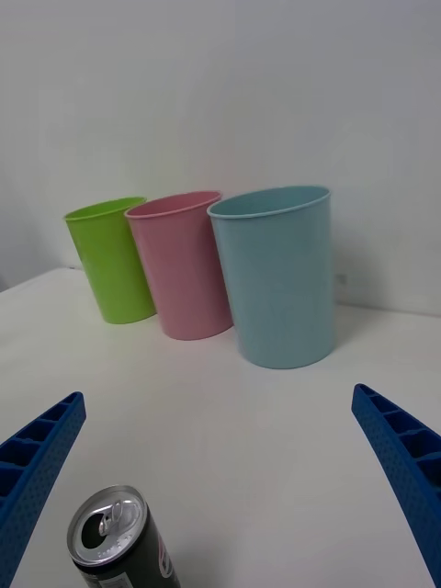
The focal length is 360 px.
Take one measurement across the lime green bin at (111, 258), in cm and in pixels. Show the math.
Real span ≈ 25.9 cm
Edge pixels: (104, 202), (114, 323)
Span in pixels = √((114 - 104)² + (323 - 202)²) = 121 px
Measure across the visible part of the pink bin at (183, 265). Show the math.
Real span ≈ 26.8 cm
Edge pixels: (171, 196), (203, 338)
Span in pixels = √((203 - 171)² + (338 - 196)²) = 146 px
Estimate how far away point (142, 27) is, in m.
0.631
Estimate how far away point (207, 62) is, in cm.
59.0
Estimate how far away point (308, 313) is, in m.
0.474
